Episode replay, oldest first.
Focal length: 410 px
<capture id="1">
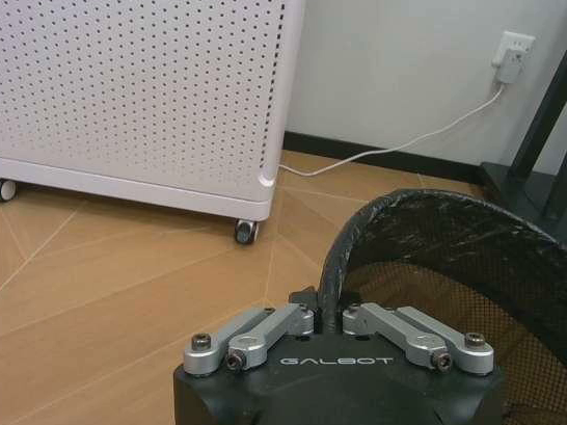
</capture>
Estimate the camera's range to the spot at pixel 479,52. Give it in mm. 1042 millimeters
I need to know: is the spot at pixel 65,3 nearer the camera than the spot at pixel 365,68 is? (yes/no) yes
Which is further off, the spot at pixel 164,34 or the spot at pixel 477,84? the spot at pixel 477,84
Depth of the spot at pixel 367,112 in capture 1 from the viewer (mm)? 1159 millimeters
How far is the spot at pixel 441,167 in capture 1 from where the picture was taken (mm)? 1219 millimeters
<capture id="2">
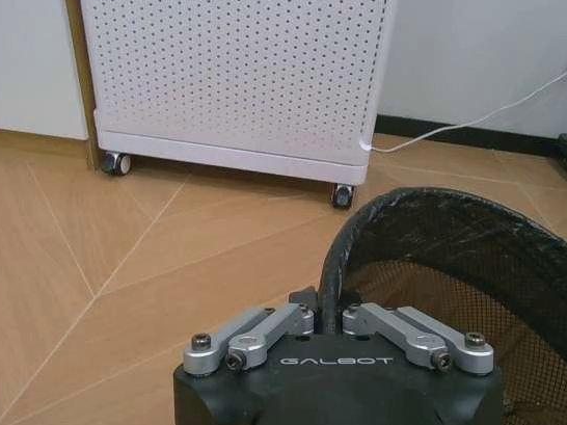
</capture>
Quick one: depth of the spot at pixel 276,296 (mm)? 613 millimeters
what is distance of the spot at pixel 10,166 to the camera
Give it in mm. 877 millimeters
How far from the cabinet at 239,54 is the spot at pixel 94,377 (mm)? 543 millimeters
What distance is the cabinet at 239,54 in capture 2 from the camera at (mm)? 717 millimeters
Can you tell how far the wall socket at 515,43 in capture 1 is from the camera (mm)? 1013 millimeters
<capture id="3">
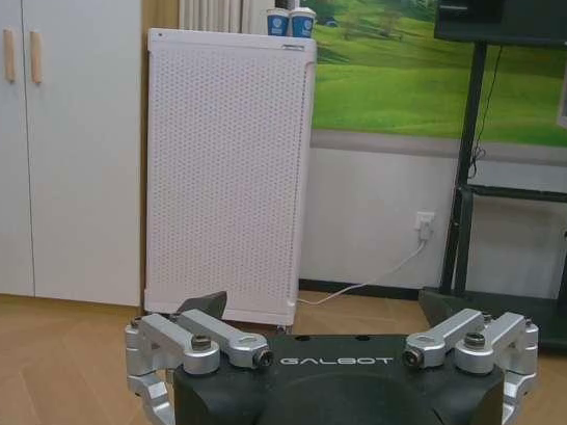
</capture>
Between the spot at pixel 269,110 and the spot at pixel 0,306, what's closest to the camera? the spot at pixel 269,110
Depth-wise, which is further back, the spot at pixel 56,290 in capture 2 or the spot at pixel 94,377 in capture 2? the spot at pixel 56,290 in capture 2
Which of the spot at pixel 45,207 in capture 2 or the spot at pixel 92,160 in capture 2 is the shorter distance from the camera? the spot at pixel 45,207 in capture 2
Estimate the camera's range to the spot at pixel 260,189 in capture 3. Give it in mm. 1410 millimeters
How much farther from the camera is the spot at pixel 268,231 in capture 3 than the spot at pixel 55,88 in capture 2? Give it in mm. 639 millimeters
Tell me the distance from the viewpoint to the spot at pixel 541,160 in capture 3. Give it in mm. 1749 millimeters
